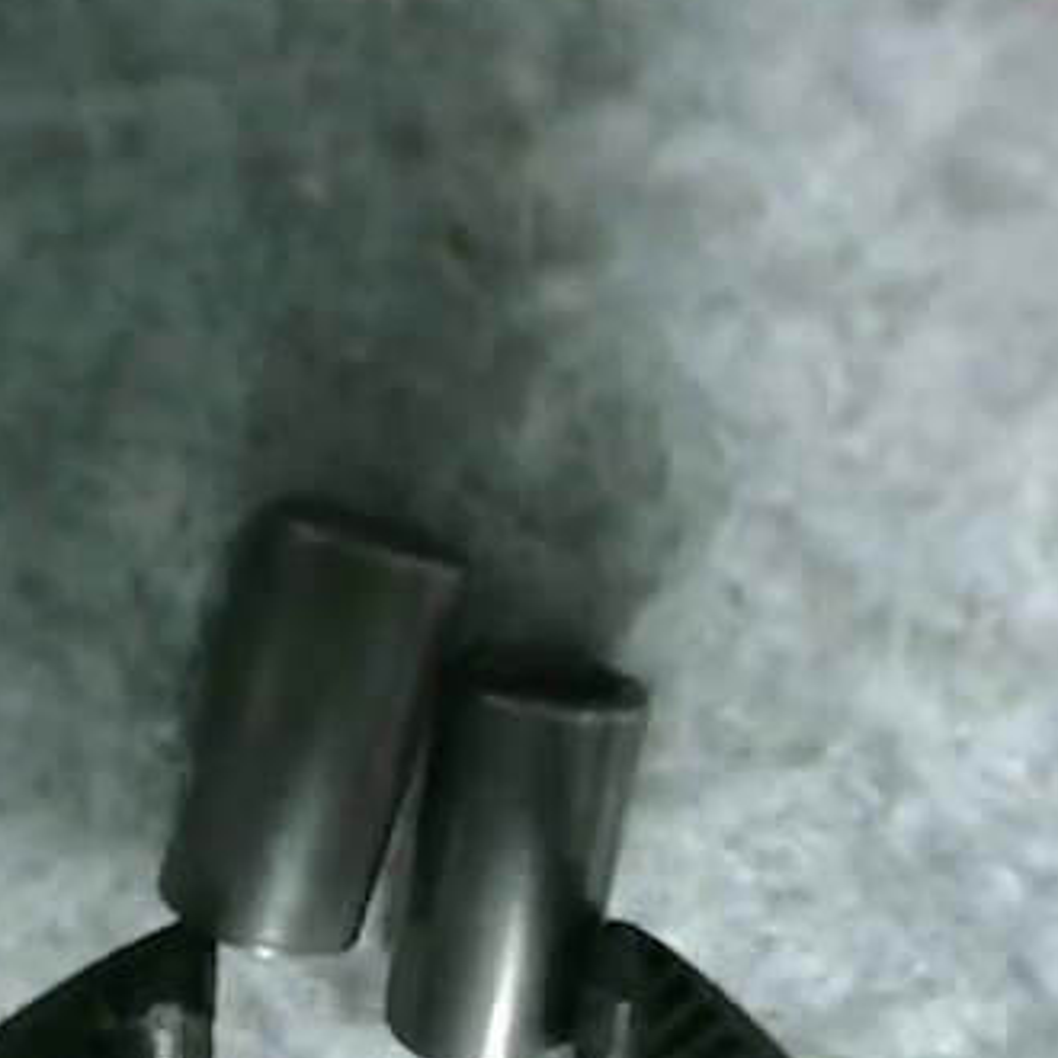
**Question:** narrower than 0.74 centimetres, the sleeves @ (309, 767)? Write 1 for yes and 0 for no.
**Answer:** 0

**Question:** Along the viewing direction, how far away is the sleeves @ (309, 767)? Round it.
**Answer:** Approximately 0.11 metres.

